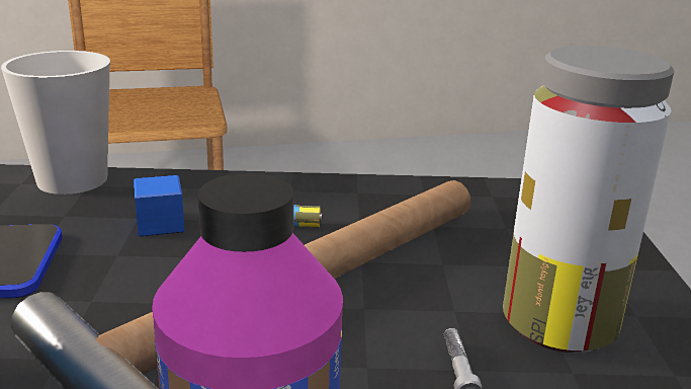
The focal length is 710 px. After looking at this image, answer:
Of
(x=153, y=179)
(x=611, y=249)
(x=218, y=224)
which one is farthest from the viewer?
(x=153, y=179)

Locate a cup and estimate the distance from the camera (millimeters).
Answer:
(63, 117), 481 millimeters

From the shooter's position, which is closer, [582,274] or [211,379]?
[211,379]

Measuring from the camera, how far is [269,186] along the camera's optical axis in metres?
0.228

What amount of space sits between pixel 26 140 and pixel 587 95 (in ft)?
1.241

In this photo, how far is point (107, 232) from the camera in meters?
0.463

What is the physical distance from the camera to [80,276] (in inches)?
16.32

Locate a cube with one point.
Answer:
[159, 206]

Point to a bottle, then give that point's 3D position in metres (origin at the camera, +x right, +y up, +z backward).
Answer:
(248, 322), at (-0.029, -0.038, -0.214)

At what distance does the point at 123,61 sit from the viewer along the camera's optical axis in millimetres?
2214

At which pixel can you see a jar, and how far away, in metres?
(585, 193), 0.323 metres

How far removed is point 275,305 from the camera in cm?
21.7

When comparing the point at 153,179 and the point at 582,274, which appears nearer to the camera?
the point at 582,274

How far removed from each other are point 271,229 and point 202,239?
0.026 meters

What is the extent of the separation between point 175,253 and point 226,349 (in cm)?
23.9

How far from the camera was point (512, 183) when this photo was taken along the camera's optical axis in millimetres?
555

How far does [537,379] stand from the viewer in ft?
1.137

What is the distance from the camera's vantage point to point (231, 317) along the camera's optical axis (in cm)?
21.4

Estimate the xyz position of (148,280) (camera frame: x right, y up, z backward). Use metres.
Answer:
(-0.115, -0.050, -0.413)

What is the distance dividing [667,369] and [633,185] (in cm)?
10.1

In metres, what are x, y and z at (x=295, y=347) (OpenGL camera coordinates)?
(-0.015, -0.047, -0.217)
